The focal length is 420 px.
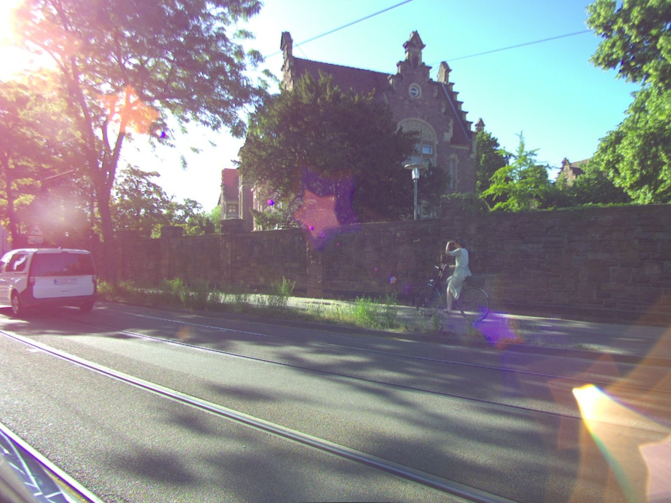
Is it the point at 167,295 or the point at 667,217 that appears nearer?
the point at 667,217

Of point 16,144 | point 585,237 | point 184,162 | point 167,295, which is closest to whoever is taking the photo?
point 585,237

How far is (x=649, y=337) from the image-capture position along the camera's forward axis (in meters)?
6.75

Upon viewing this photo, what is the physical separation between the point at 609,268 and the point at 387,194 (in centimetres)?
1094

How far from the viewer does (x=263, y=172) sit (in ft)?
65.1

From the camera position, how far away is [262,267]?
15204 mm

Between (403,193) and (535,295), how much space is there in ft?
34.8

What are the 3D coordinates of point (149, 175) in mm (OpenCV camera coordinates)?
(-19891, -7918, 45477)

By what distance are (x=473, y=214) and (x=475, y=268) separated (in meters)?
2.25

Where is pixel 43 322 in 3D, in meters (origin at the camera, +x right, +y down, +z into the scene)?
(-7.27, 1.71, 10.73)

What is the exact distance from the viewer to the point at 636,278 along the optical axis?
793cm

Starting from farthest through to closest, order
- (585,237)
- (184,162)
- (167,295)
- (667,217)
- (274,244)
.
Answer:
(184,162) > (274,244) > (167,295) > (585,237) > (667,217)

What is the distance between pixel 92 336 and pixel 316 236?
6747mm

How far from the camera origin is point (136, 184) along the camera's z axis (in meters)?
45.2

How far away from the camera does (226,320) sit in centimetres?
1046

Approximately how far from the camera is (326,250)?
520 inches

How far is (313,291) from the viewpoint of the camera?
1340cm

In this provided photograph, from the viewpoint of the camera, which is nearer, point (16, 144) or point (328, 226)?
point (328, 226)

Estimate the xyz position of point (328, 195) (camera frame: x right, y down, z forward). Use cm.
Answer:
(-35, -268, 2078)

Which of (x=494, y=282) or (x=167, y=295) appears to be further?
(x=167, y=295)

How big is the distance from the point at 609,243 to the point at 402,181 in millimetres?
10542

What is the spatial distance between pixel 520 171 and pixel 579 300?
1590 inches

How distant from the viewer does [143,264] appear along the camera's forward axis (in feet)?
69.6
